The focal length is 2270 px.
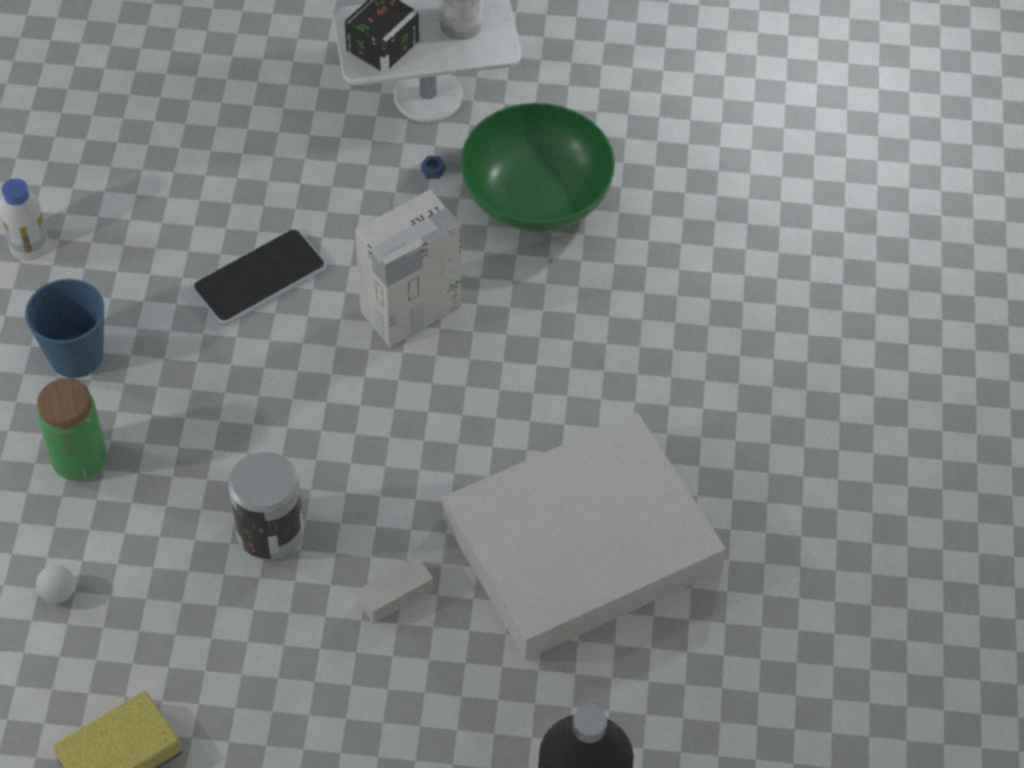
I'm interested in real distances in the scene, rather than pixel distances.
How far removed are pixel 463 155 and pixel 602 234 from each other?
191 mm

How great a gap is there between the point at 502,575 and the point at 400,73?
2.160ft

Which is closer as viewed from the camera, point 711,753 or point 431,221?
point 711,753

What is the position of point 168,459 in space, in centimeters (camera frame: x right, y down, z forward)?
(-38.4, 8.4, 254.3)

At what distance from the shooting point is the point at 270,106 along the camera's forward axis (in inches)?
111.50

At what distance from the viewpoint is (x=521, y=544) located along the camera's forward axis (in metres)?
2.438

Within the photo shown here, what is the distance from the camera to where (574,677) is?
240.2cm

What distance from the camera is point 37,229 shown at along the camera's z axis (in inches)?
104.67

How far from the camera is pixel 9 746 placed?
7.701ft

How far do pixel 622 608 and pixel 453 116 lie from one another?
0.724 m

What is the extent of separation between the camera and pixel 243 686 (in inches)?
94.08

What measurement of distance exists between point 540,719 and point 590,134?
759 mm

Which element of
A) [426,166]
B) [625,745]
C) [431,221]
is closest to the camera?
[625,745]

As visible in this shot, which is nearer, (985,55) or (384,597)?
(384,597)

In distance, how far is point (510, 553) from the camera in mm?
2431

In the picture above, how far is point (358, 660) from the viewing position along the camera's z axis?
2409mm

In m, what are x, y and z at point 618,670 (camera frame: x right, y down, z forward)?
(0.113, 0.303, 2.407)
